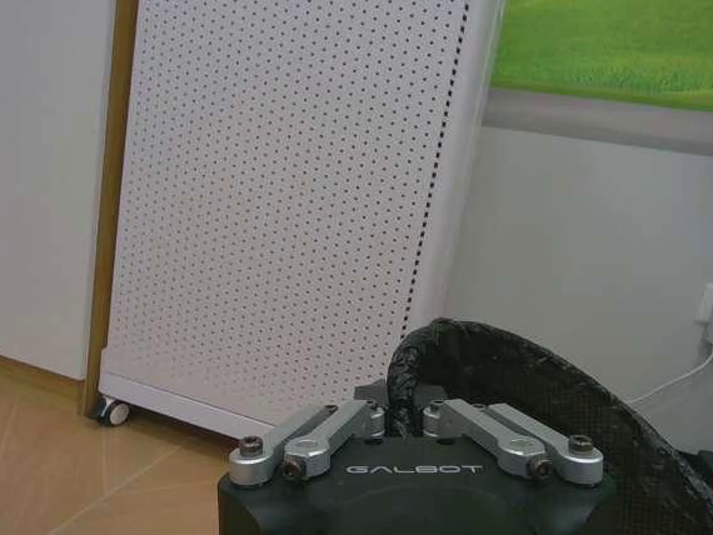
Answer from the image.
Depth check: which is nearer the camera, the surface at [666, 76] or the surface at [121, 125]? surface at [121, 125]
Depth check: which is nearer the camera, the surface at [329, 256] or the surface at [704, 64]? surface at [329, 256]
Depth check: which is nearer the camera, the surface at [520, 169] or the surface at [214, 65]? surface at [214, 65]
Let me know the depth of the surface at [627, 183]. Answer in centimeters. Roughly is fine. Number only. 105
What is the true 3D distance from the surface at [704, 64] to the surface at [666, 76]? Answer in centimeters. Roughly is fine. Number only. 7
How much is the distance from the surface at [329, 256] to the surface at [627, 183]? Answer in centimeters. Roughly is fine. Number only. 71
